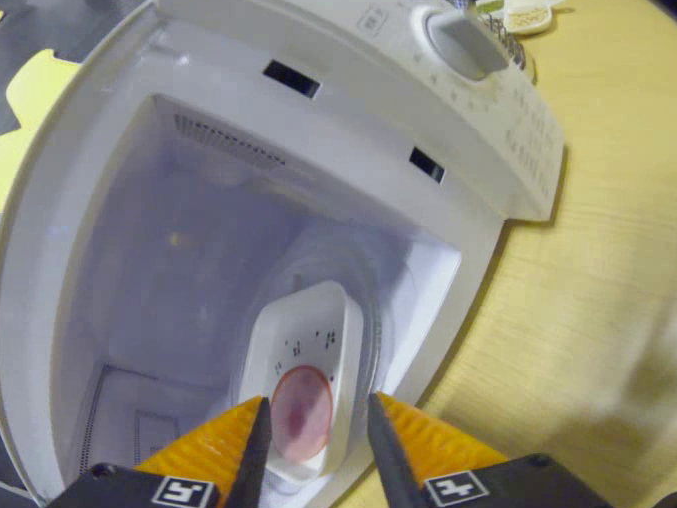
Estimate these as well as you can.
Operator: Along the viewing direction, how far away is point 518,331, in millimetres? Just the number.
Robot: 181
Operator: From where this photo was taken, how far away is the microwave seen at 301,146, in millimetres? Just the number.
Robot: 119
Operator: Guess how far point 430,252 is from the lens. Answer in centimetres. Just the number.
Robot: 19.0
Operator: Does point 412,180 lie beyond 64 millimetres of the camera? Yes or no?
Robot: yes
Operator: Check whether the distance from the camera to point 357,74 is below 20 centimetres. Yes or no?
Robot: yes
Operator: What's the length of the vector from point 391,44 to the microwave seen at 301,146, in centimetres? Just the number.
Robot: 6.0
